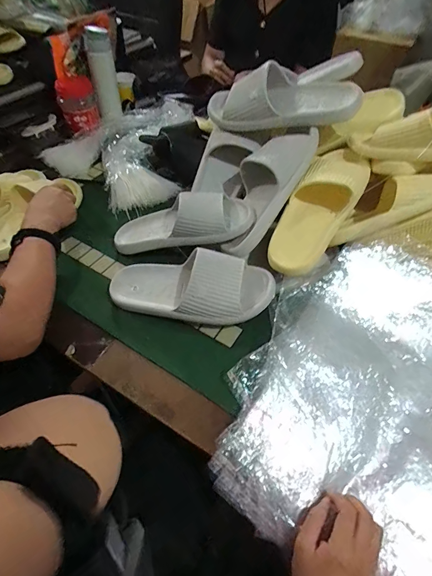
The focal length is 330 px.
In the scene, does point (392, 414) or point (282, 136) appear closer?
point (392, 414)

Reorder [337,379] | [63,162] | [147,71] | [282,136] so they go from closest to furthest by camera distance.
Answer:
[337,379]
[282,136]
[63,162]
[147,71]

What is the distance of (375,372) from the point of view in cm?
46.3

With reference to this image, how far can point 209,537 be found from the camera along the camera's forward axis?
43.0cm

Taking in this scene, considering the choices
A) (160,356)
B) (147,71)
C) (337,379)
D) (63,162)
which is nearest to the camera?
(337,379)

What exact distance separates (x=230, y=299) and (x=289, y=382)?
5.62 inches

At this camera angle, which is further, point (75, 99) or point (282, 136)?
point (75, 99)

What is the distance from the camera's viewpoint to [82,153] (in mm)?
800

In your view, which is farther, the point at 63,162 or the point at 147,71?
the point at 147,71

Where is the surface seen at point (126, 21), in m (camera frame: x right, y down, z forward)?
(-0.259, -0.772, 0.961)

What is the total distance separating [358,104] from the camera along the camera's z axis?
0.560 metres

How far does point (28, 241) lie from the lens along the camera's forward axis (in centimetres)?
51.4

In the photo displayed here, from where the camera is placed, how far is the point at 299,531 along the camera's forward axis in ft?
1.218

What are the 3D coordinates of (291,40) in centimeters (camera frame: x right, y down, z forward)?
(25.8, -84.4, 113.0)

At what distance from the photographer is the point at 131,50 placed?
1.051m

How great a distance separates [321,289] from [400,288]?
0.414 feet

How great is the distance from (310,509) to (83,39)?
3.303ft

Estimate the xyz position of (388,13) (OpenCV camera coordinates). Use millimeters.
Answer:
(899, -1434, 1731)

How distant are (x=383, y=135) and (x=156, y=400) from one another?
554mm

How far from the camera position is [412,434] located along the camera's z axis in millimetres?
432

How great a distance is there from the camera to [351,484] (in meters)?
0.405

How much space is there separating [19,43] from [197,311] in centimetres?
102.0

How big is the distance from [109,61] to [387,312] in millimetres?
842
